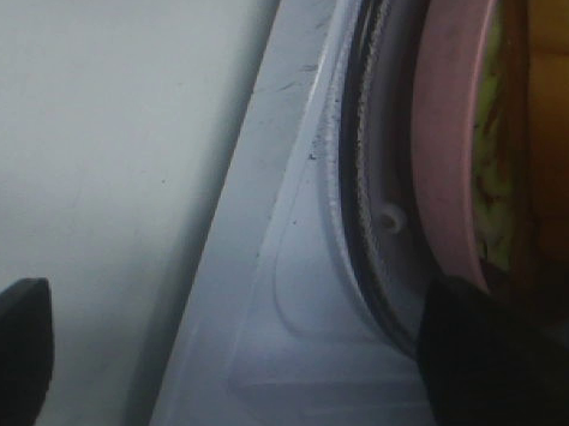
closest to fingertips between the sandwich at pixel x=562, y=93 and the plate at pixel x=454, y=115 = plate
